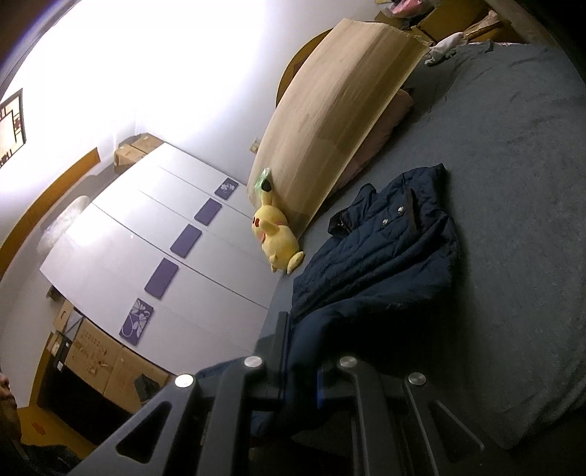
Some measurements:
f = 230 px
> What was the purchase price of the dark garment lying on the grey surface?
The purchase price cannot be determined from the photo.
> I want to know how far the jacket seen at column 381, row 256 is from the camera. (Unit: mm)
The estimated depth of the jacket seen at column 381, row 256 from the camera is 335 millimeters.
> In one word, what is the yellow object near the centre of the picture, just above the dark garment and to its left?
Toy
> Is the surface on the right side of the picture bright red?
No, it is grey.
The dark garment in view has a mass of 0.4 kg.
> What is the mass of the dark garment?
The dark garment has a mass of 0.4 kg.
